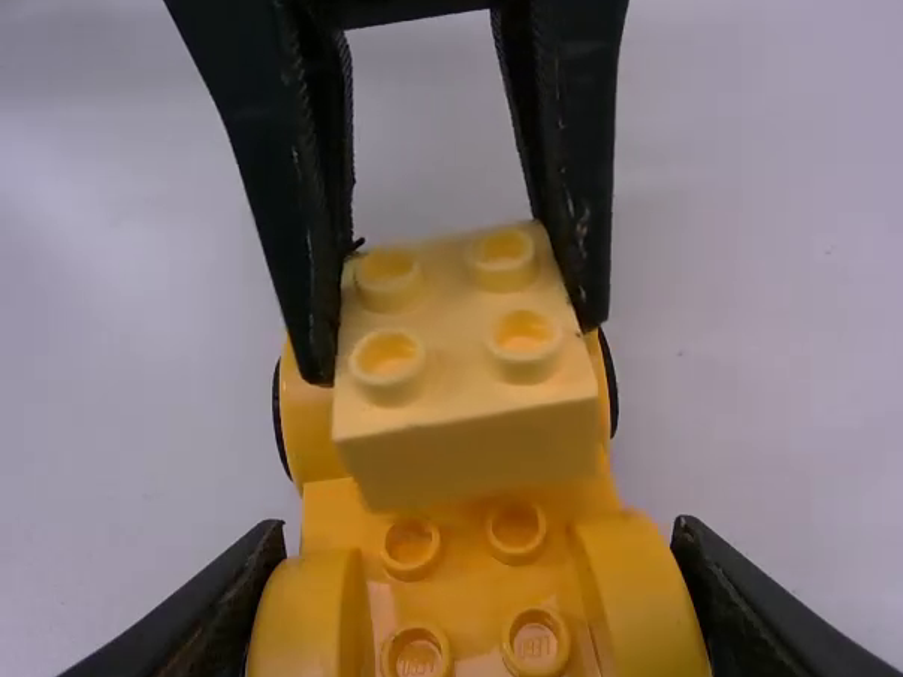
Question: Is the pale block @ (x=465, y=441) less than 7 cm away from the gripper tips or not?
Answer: yep

